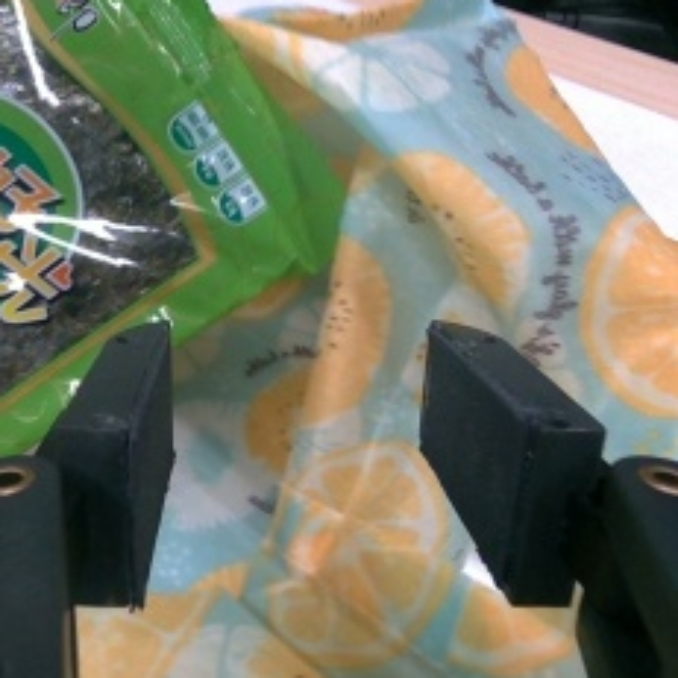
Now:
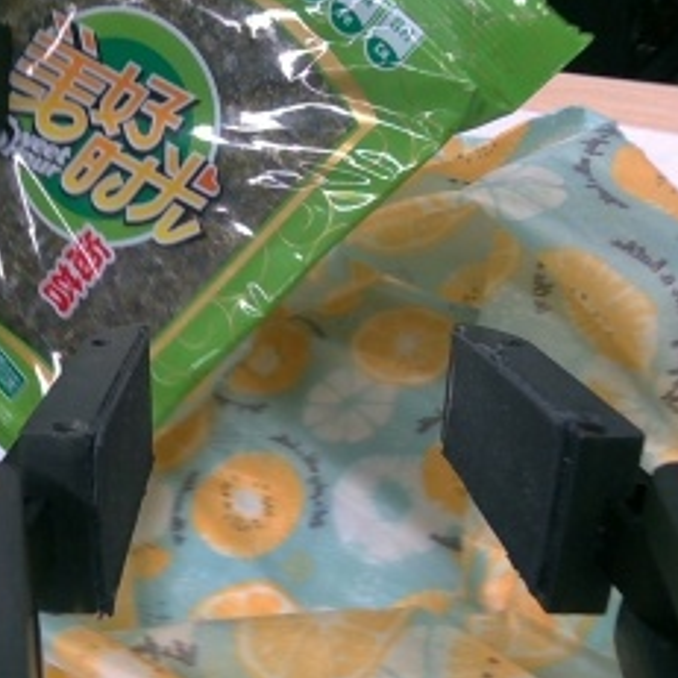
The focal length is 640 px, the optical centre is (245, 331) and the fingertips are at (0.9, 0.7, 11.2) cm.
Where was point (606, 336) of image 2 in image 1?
[469, 264]
